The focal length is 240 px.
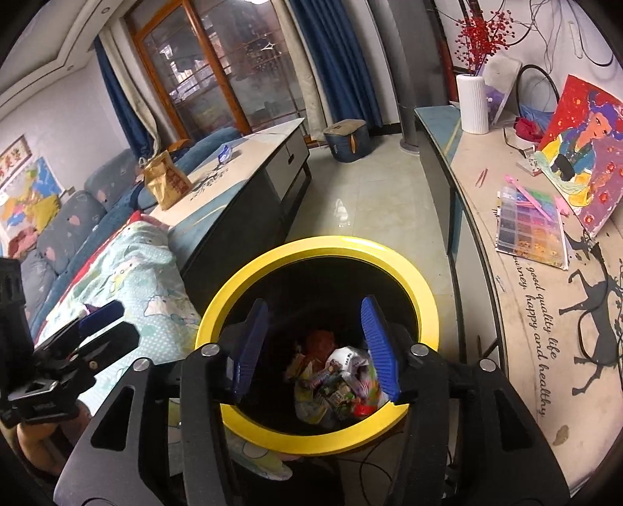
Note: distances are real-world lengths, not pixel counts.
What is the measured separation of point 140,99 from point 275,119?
1.648m

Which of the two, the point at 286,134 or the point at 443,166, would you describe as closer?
the point at 443,166

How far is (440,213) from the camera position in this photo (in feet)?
2.543

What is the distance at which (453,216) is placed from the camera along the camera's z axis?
1.790 ft

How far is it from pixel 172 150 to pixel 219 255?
6.910 feet

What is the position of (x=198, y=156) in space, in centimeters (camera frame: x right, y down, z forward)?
(-89.7, -72.8, 167.0)

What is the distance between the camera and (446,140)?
595mm

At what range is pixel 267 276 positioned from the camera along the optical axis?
335mm

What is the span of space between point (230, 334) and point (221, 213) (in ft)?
2.351

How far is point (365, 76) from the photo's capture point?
1.418 m

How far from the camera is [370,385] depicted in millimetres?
325

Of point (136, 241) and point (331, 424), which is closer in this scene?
point (331, 424)

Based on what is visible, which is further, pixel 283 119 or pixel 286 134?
pixel 283 119

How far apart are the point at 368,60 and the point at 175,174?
157.2 centimetres

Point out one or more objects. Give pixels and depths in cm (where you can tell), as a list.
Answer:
- brown snack bag (166, 185): 94.7 cm
- long tabletop (537, 311)
- yellow-rimmed bin (425, 296): 22.1 cm
- small blue wrapper (226, 153): 114.5 cm

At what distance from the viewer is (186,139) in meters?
2.170

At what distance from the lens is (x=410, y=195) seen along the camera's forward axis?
3.790 feet

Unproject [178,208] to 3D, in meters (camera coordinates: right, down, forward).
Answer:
(-0.592, -0.178, 0.946)
